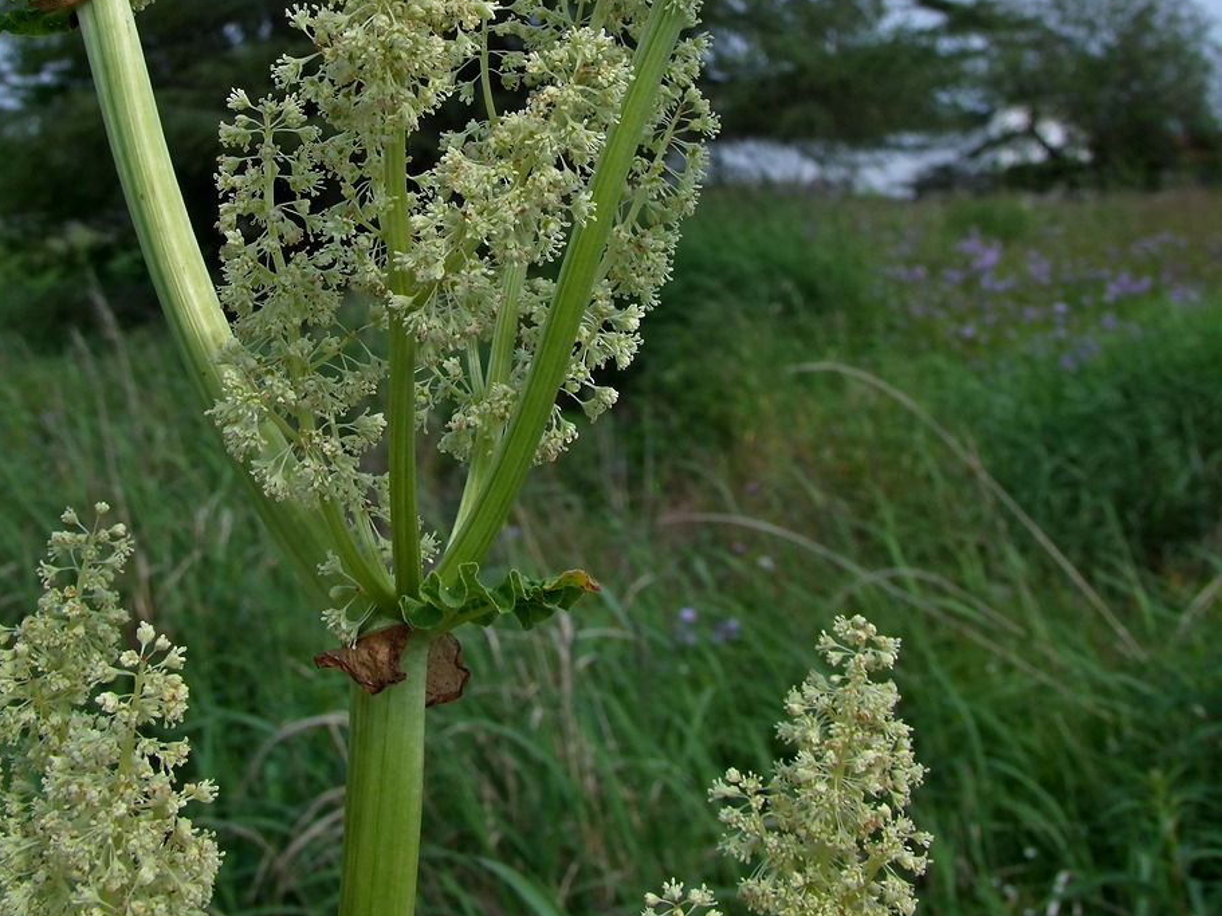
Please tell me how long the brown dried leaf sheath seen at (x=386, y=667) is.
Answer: 1.7 inches
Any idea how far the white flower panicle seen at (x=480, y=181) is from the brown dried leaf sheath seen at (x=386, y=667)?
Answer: 5.8 inches
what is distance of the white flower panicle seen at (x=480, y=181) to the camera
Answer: 23.4 inches
